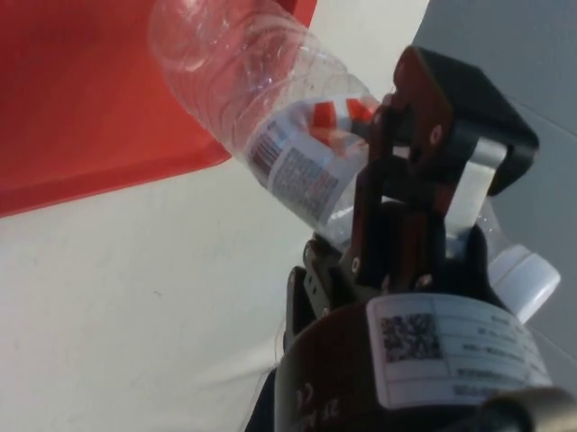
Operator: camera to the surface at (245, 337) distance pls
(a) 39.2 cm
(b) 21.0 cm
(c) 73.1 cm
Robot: c
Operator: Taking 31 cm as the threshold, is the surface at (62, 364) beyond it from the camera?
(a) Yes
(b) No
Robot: a
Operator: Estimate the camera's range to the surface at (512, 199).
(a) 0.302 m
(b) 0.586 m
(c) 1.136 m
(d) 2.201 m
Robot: c
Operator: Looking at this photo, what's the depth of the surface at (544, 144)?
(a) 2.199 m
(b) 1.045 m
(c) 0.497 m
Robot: b
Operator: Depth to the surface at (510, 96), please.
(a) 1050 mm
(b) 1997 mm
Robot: a
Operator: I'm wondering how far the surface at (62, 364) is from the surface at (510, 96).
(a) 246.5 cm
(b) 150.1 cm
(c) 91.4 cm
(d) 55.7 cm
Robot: c
